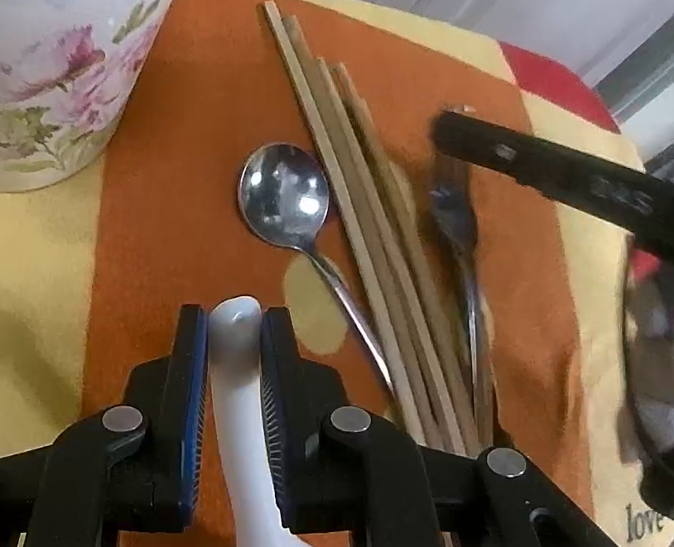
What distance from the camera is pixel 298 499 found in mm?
73

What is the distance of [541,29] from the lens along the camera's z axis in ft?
2.256

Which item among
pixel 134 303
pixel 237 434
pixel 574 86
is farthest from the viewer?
pixel 574 86

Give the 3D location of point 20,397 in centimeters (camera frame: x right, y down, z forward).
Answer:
(-10.2, 4.5, 14.2)

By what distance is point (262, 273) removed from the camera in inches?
7.81

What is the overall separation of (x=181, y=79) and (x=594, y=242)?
27.3 centimetres

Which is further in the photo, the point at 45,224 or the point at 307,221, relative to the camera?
the point at 307,221

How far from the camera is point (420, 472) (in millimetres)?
74

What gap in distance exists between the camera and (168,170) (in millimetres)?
193

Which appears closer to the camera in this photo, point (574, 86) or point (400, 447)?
point (400, 447)

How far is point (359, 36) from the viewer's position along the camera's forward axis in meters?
0.272

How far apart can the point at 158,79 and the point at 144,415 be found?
171 millimetres

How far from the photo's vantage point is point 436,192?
256 millimetres

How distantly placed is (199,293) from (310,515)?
4.89 inches

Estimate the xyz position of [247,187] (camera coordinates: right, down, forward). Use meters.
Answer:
(-0.034, -0.033, 0.194)

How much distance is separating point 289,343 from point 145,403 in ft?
0.111

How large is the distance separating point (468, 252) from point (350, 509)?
0.194 metres

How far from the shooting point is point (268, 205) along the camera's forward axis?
0.194 metres

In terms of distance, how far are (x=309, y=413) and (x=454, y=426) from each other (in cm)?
14.0

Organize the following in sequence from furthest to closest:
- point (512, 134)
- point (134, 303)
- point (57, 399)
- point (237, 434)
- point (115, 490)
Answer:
point (512, 134) → point (134, 303) → point (57, 399) → point (237, 434) → point (115, 490)

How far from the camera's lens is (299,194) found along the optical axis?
0.643 feet

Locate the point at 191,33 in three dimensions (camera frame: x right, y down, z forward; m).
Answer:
(-0.068, -0.116, 0.220)

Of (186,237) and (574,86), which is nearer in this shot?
(186,237)
